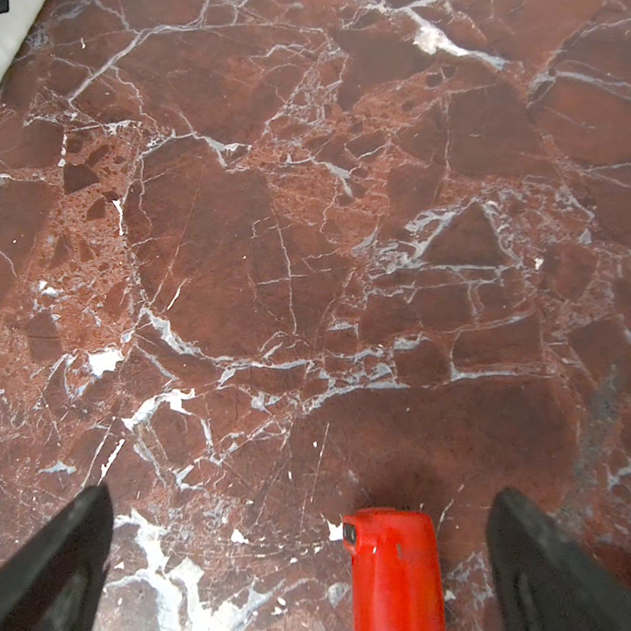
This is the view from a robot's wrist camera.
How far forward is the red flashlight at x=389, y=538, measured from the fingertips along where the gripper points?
About 1.9 in along the axis.
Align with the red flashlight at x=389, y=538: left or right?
Right.
